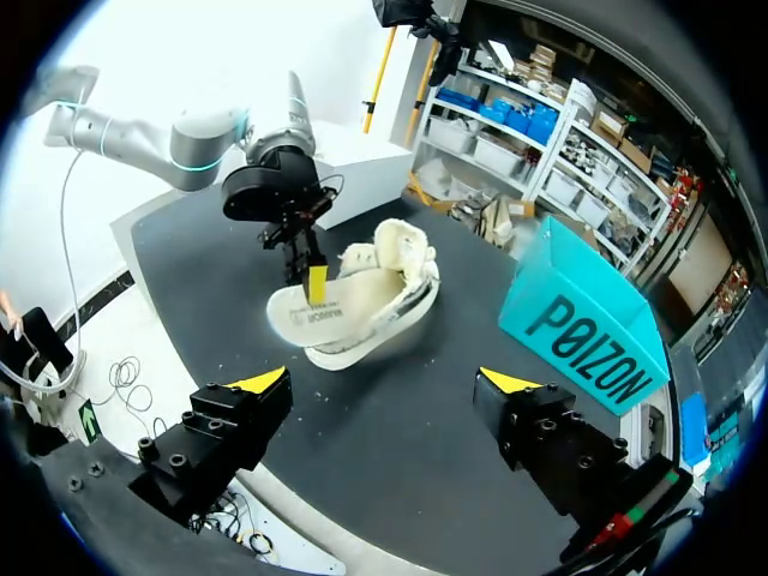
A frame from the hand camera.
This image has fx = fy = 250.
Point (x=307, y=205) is 16.4 centimetres above the table.
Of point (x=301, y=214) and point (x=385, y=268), point (x=385, y=268) is lower.
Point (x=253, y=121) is 23.7 centimetres above the table.
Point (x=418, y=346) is 0.0 centimetres above the table.
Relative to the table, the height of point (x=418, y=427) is 0.0 centimetres.
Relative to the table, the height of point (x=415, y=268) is 9.3 centimetres.
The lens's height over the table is 30.2 centimetres.
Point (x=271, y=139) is 22.0 centimetres above the table.
